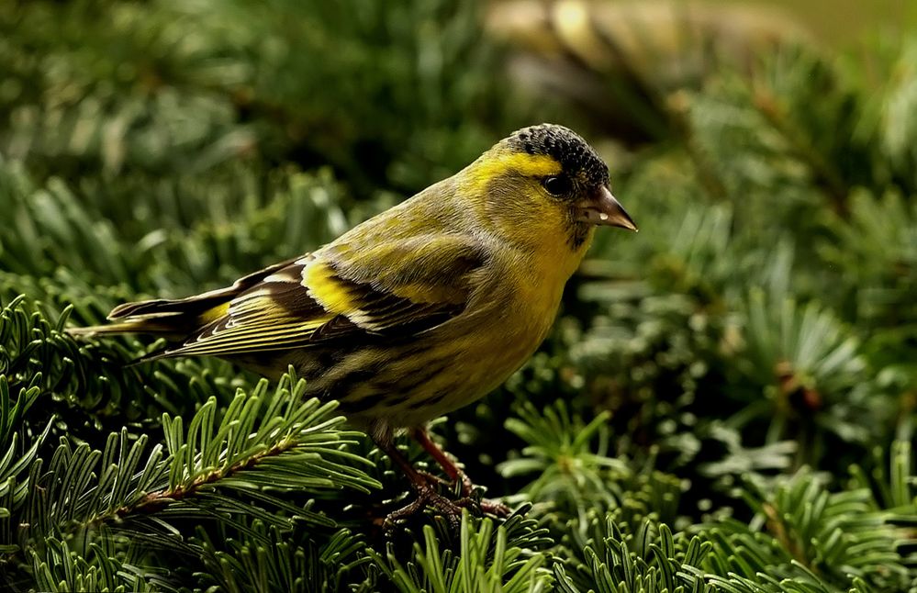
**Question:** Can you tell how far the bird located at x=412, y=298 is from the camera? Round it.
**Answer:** Close to 12 inches.

